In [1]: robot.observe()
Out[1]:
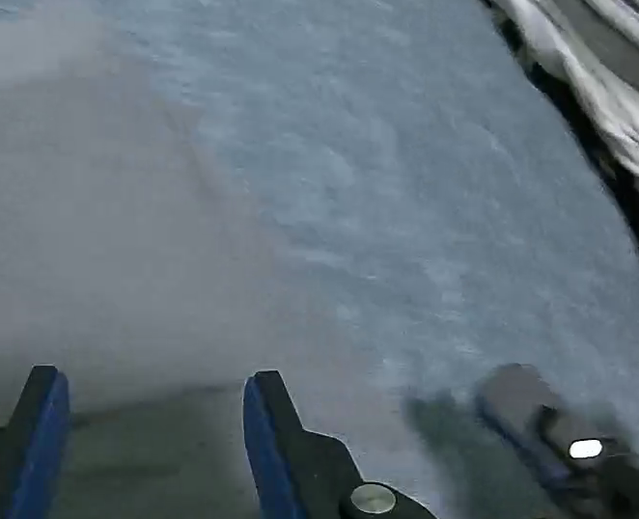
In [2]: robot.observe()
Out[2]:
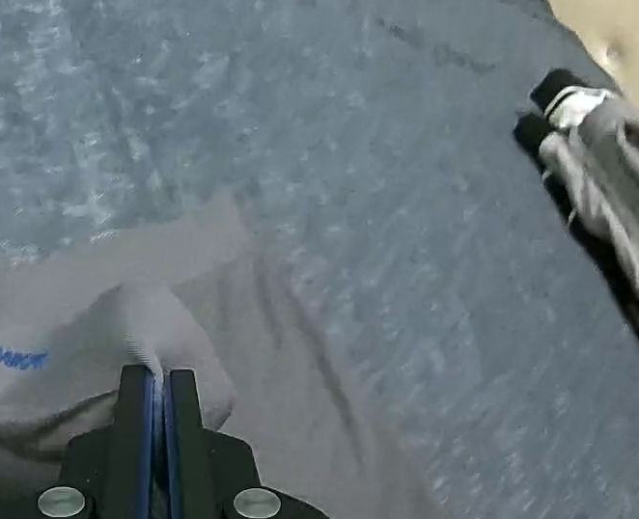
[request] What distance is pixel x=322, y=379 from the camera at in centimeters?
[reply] 25.9
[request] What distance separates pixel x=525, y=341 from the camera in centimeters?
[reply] 36.2
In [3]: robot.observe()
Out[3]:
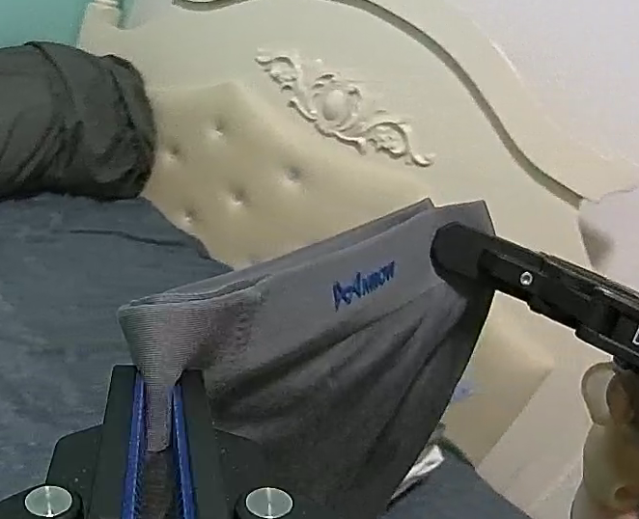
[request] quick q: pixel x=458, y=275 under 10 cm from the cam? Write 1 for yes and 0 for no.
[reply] 0
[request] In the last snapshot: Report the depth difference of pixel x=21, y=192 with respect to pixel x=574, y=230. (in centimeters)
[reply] 21.5
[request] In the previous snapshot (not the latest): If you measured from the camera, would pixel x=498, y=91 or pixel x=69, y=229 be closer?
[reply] pixel x=69, y=229
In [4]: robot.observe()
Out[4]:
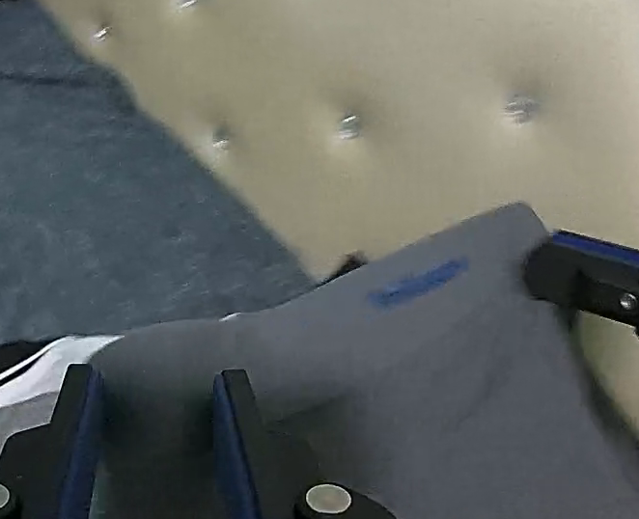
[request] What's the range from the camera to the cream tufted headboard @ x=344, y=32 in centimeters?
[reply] 40.5
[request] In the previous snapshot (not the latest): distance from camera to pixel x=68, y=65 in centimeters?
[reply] 104.9
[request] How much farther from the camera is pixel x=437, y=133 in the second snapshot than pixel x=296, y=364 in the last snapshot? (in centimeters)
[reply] 28.8
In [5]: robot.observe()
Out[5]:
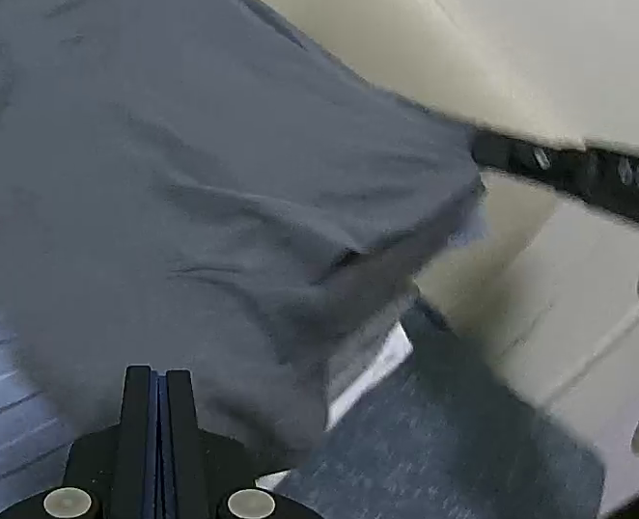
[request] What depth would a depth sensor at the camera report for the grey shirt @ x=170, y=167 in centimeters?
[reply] 18.1
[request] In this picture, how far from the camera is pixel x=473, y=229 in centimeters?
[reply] 28.0
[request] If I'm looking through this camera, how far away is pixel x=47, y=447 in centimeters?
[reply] 12.6
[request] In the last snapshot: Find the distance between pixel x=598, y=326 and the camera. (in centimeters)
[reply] 50.4
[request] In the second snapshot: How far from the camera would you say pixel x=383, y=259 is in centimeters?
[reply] 32.4
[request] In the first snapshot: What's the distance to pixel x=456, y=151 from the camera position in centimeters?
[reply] 30.7
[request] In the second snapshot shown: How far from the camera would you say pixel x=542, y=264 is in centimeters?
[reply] 42.4
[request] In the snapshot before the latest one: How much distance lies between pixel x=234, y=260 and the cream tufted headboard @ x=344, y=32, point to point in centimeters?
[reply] 19.4
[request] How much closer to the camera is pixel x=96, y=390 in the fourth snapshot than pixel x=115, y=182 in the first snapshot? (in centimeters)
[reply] 8.4
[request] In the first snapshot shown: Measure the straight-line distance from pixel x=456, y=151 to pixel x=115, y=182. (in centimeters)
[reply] 18.5
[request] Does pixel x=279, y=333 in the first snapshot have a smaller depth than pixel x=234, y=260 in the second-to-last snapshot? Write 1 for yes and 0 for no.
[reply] 1
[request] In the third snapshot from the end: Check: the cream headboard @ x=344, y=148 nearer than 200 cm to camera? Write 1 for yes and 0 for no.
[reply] 1
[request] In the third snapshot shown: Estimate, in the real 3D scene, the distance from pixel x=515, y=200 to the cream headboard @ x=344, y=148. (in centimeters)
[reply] 29.5
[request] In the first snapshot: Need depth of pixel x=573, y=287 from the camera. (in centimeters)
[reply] 31.7
